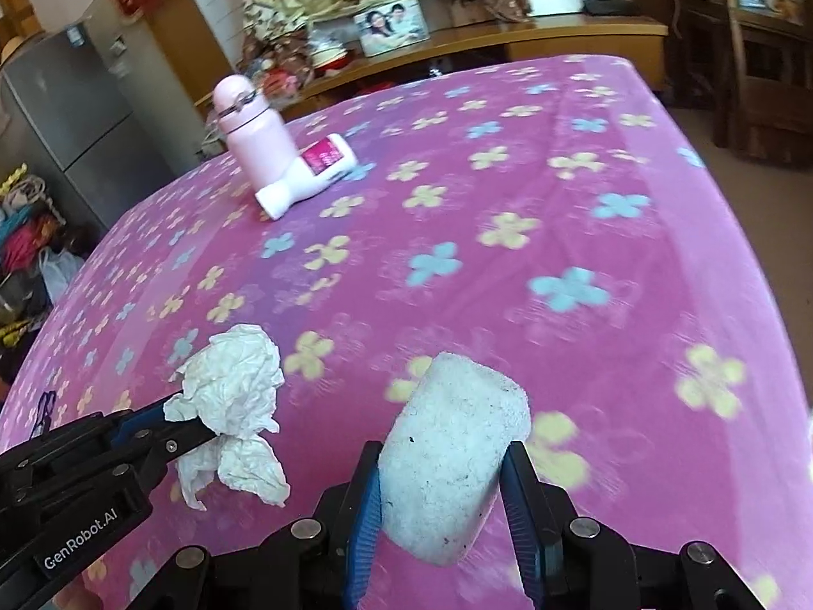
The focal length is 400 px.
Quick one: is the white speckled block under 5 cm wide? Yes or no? Yes.
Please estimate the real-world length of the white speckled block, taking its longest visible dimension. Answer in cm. Approximately 5.8 cm.
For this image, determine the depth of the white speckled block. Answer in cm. Looks like 10.1 cm.
